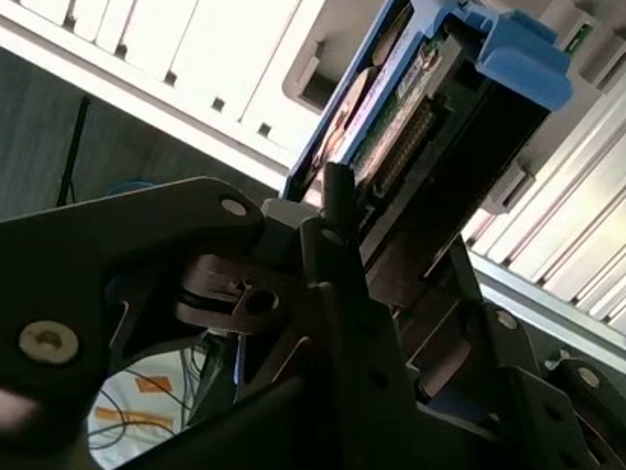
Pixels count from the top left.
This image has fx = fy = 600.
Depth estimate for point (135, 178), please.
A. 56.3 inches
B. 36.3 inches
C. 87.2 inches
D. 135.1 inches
A
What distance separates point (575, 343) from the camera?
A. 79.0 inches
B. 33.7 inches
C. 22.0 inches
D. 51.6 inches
C
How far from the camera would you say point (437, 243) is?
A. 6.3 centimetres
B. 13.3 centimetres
B
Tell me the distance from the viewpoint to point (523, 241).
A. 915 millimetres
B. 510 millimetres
B
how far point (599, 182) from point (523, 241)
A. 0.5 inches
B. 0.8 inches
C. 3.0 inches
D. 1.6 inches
C
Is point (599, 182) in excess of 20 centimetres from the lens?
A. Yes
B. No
A
